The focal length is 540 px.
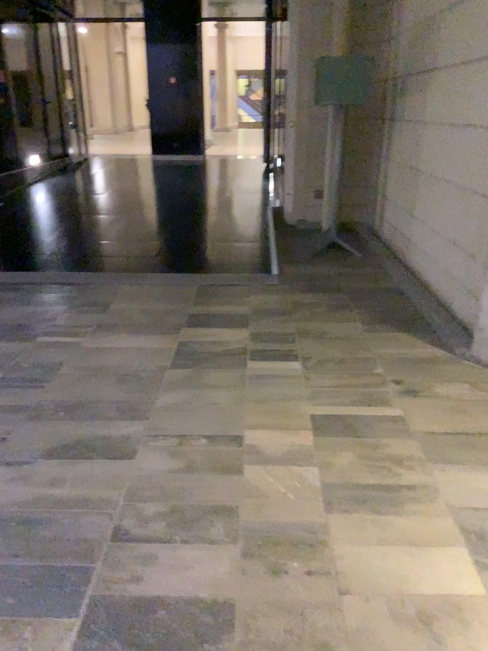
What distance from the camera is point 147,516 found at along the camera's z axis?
1.94 metres

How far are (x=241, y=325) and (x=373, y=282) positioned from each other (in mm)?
1453

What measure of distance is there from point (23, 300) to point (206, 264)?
1598 millimetres

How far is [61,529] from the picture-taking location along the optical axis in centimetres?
188

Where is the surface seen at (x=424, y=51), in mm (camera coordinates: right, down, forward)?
(1469, -2164, 4375)

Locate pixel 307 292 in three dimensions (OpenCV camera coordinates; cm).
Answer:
(51, -21, 430)

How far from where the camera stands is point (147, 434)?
7.97 feet

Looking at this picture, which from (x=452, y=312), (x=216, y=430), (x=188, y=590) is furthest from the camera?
(x=452, y=312)

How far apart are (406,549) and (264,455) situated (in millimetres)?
699

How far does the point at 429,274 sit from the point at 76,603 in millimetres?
3529

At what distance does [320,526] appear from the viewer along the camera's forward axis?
1.89 metres

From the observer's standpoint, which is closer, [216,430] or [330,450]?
[330,450]

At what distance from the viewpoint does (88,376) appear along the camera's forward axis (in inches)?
116

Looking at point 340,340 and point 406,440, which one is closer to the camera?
point 406,440

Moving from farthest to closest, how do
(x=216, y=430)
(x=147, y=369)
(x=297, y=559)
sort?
(x=147, y=369)
(x=216, y=430)
(x=297, y=559)

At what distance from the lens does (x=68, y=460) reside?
7.38ft

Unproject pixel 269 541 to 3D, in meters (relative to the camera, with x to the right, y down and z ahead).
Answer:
(0.09, 0.76, 1.83)

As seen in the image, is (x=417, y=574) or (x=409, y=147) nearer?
(x=417, y=574)

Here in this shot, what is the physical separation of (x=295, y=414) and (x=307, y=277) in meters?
2.25

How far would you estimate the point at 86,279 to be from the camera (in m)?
4.71

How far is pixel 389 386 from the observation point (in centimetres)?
284

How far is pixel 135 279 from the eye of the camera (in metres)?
4.66

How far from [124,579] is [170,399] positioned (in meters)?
1.12
